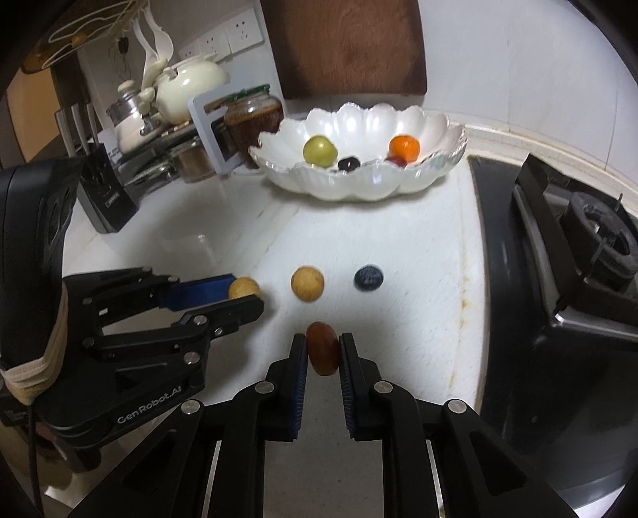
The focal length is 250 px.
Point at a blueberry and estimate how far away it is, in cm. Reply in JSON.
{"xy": [369, 277], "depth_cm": 18.3}
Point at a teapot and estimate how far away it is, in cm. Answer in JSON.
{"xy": [187, 88], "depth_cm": 30.0}
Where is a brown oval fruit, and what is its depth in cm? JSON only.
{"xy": [322, 354], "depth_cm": 11.1}
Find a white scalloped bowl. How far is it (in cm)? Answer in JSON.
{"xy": [359, 187], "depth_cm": 21.5}
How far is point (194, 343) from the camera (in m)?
0.101
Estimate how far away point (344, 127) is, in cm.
36.9
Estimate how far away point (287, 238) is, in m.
0.250
